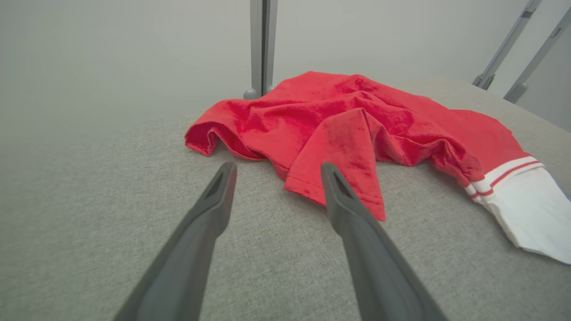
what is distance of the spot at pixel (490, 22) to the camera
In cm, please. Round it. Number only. 77
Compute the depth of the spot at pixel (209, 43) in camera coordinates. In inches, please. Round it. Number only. 20
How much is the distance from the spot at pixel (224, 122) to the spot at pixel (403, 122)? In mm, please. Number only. 201
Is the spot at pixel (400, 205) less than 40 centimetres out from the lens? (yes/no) Yes
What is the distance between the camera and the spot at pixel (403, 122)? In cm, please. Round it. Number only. 25
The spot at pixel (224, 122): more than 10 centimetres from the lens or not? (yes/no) Yes
